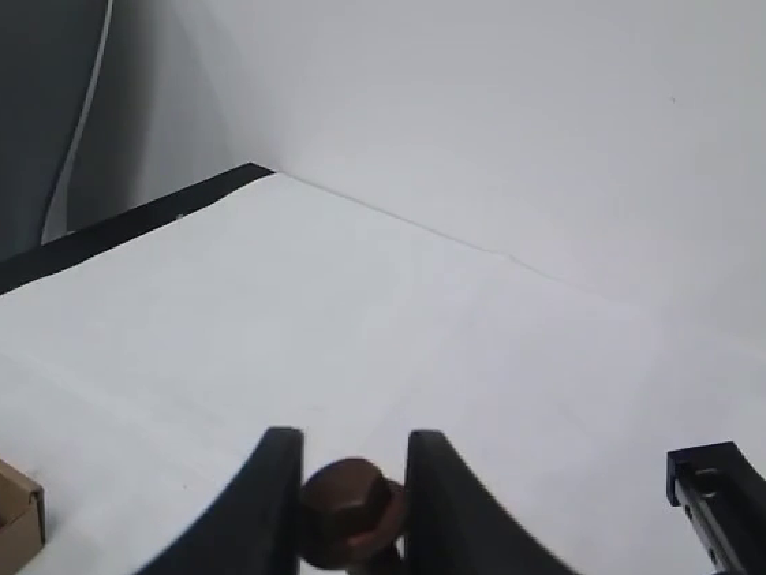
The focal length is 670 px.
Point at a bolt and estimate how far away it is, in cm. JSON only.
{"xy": [346, 516], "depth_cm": 10.4}
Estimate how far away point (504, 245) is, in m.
0.652
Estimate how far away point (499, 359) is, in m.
0.512
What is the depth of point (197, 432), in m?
0.414
